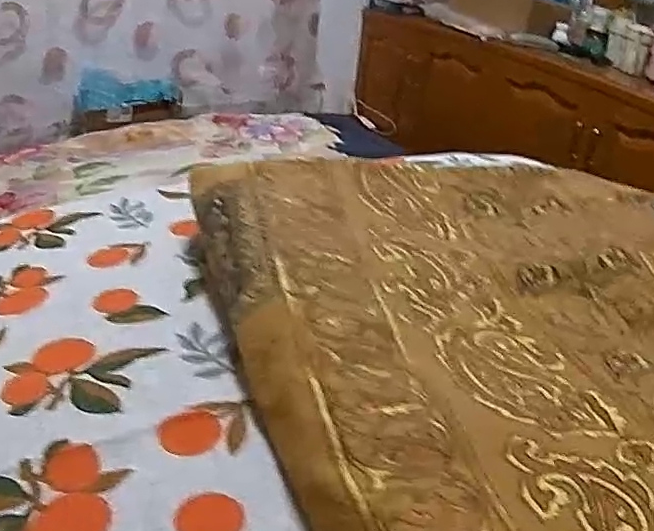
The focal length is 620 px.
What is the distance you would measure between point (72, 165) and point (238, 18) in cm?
105.1

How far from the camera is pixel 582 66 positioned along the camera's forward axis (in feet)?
4.99

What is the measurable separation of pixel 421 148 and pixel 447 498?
1992 millimetres

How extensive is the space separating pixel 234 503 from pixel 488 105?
173.9 cm

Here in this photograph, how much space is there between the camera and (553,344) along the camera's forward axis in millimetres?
230

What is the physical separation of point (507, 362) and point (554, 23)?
1813mm

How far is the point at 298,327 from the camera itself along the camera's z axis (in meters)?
0.22

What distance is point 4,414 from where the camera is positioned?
19.7 cm

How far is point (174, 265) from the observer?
290 mm

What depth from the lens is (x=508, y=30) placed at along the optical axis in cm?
169.9

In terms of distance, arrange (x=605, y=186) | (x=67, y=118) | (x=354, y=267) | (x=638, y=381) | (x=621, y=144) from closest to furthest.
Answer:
(x=638, y=381) → (x=354, y=267) → (x=605, y=186) → (x=621, y=144) → (x=67, y=118)

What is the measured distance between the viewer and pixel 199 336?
0.793 ft

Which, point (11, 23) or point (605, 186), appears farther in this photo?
point (11, 23)

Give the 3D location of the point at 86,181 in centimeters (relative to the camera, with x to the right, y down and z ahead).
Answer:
(-45.1, -17.6, 110.7)

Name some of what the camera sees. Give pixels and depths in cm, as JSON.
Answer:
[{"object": "orange-print blanket", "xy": [3, 445], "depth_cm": 18.4}, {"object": "wooden sideboard", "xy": [555, 114], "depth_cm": 152.9}]

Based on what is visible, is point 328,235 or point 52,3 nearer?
point 328,235

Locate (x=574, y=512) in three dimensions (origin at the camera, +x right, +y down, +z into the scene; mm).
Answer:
(69, 66, 151)

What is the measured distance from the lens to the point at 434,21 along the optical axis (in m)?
1.92
